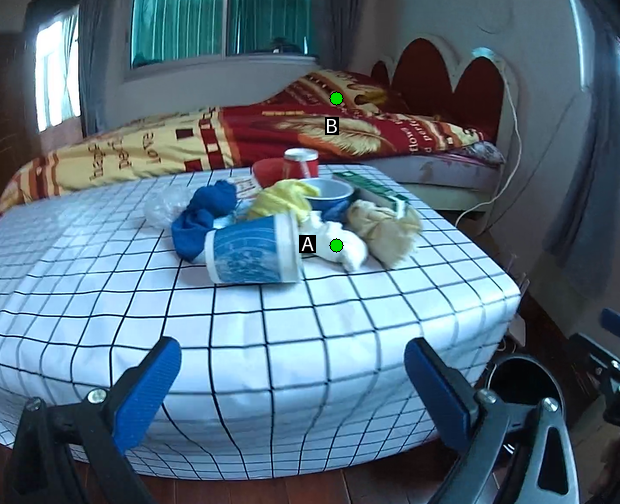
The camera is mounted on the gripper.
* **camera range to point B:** 135.9 cm
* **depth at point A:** 27.5 cm
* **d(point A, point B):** 141.0 cm
